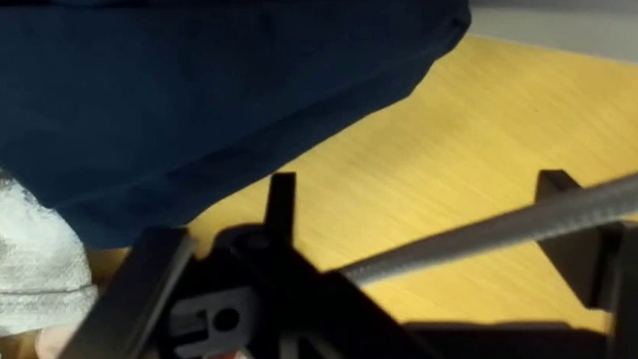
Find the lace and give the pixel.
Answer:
[484, 237]

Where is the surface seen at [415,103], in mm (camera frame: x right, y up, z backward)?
(54, 43, -308)

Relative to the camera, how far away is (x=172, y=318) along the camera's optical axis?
0.10 meters

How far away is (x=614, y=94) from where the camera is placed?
34.7 centimetres

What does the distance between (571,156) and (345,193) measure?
152mm

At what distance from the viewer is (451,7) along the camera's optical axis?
0.678 ft

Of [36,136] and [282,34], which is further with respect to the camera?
[36,136]

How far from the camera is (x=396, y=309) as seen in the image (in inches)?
13.70

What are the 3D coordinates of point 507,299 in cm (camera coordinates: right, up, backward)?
(12.4, -7.9, -37.3)

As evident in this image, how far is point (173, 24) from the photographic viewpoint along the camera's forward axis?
18.0cm

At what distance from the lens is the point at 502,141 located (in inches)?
13.11

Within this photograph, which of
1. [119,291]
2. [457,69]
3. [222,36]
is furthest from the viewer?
[457,69]

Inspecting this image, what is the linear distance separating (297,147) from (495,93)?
0.15 m

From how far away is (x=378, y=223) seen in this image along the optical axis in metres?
0.33

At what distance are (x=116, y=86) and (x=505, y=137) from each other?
230 millimetres

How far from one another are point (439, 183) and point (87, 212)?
193 millimetres

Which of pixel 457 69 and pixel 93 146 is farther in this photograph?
pixel 457 69

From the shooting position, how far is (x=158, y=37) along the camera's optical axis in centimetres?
18.2
